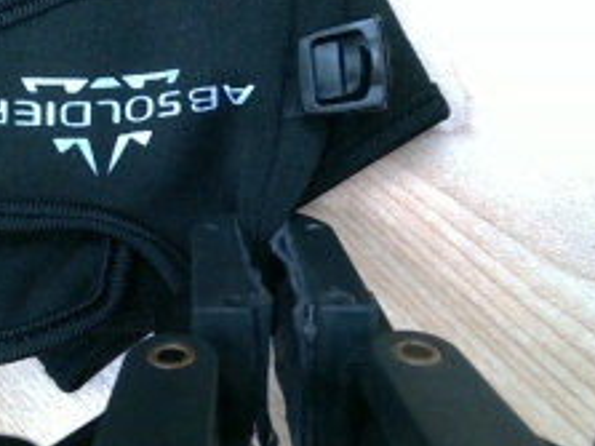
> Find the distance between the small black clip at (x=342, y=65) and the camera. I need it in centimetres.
Approximately 8.4cm.
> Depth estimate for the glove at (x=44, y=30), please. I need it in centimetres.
That's 8.4cm.
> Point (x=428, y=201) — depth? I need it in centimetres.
Roughly 11.3cm from the viewpoint.
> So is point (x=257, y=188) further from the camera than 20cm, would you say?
no
